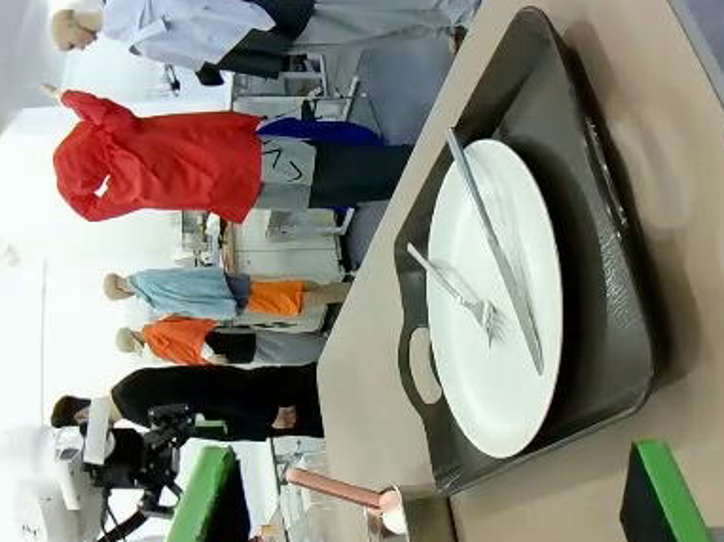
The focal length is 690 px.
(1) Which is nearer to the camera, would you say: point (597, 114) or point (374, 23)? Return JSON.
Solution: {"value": "point (597, 114)"}
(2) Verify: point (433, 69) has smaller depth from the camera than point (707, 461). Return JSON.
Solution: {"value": false}
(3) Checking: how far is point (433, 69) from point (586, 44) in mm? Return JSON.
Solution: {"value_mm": 2850}
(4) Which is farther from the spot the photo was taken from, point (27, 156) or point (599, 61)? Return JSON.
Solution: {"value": "point (27, 156)"}
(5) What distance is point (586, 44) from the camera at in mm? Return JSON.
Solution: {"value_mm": 432}
